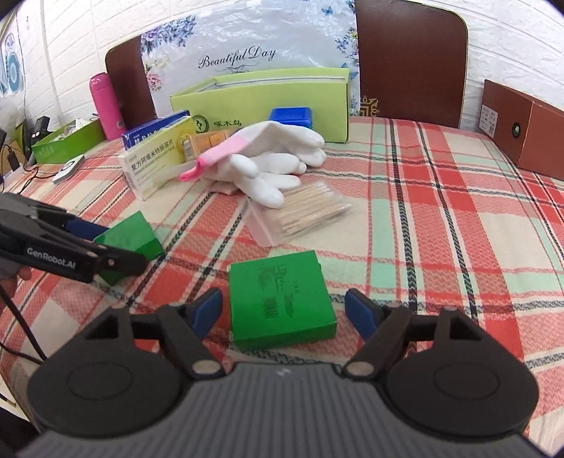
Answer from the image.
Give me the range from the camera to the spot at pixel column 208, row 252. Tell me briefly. It's about 21.3cm away.
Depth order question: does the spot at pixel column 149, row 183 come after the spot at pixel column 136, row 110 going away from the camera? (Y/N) N
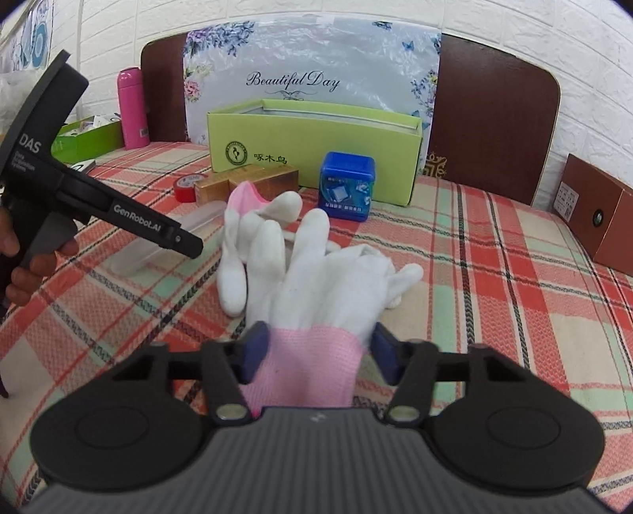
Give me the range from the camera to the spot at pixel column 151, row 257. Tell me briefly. It's about 23.2cm away.
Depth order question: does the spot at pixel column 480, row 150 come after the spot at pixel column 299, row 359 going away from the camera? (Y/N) Y
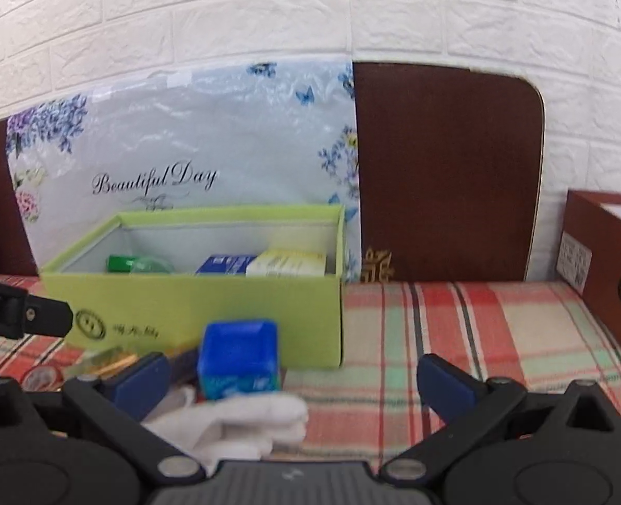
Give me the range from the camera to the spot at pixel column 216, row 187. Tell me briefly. It's about 41.5cm away.
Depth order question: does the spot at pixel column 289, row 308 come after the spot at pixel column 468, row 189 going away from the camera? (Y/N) N
